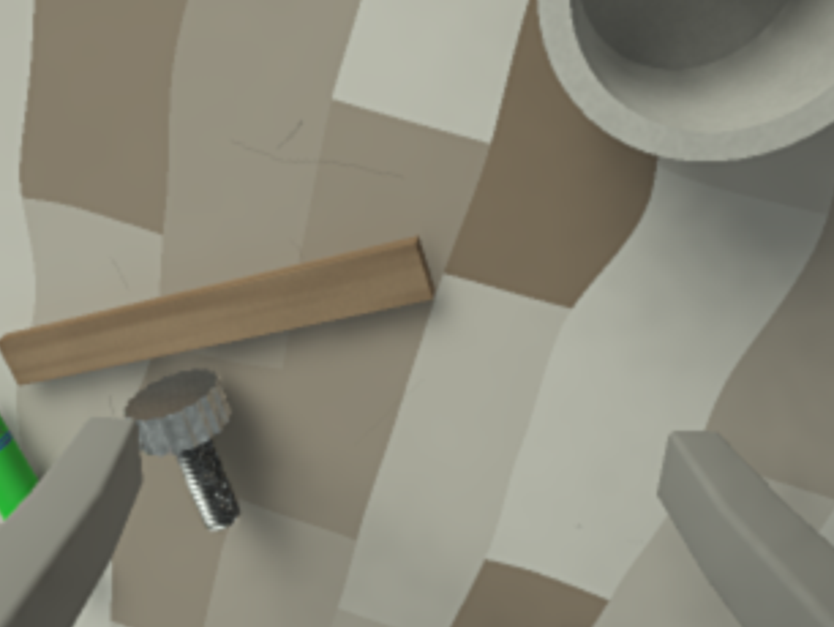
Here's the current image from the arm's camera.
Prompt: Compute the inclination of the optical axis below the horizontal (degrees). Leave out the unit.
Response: 63

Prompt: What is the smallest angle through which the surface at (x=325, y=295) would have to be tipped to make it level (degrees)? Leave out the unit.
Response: 0

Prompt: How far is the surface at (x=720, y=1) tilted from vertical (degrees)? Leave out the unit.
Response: 90

